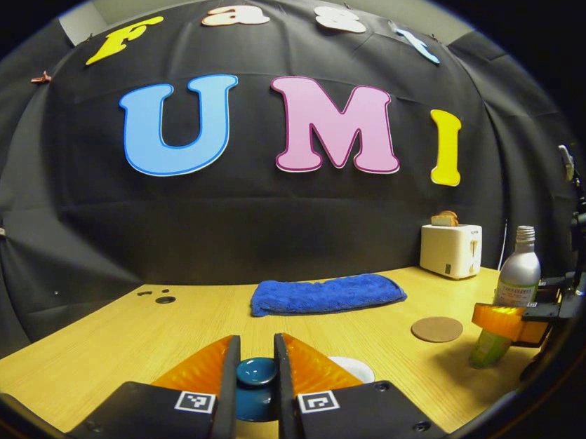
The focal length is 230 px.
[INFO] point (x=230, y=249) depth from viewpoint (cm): 59.6
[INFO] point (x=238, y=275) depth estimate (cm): 61.6
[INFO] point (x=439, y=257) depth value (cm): 60.7
